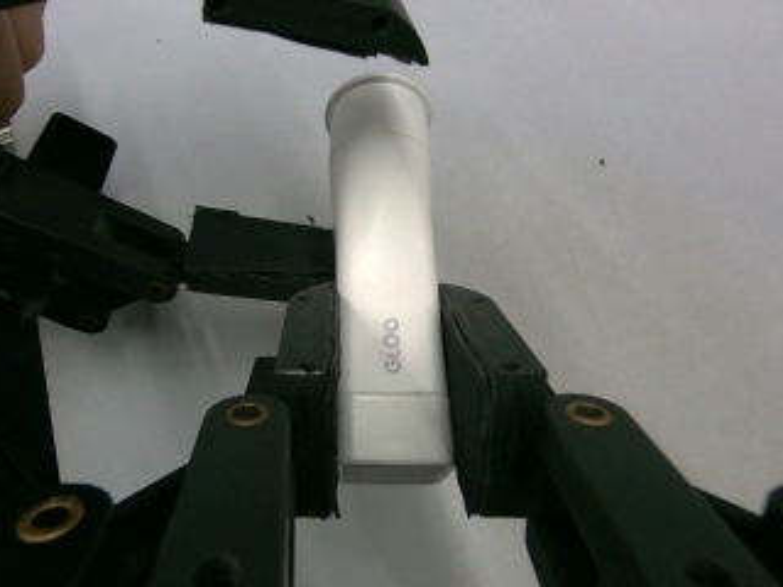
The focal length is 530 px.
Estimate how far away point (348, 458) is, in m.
0.076
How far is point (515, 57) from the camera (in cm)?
21.2
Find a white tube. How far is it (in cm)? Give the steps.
Position in the image: (385, 282)
Opposite edges: (337, 281), (437, 277)
Apparent size = √((437 - 337)² + (281 - 277)²) = 100 px
Real size ≈ 1.6 cm
Distance from the camera = focal length · real size / apparent size = 530 · 1.6 / 100 = 8.5 cm
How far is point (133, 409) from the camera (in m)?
0.156
